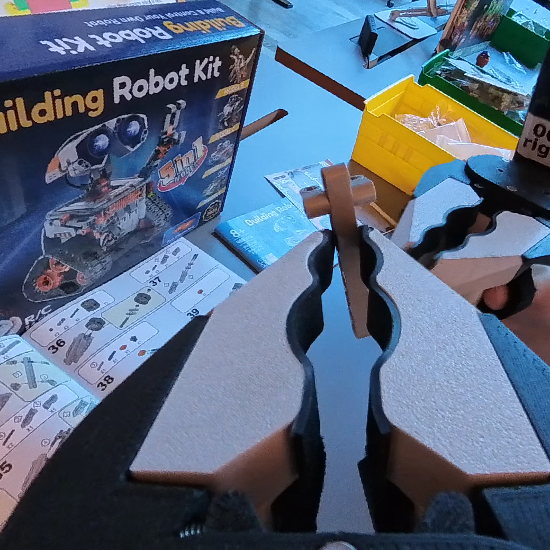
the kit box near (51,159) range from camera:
11.9 inches.
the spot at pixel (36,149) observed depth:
11.4 inches.
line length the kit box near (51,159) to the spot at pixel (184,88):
4.4 inches.
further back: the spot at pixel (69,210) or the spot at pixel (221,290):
The spot at pixel (221,290).
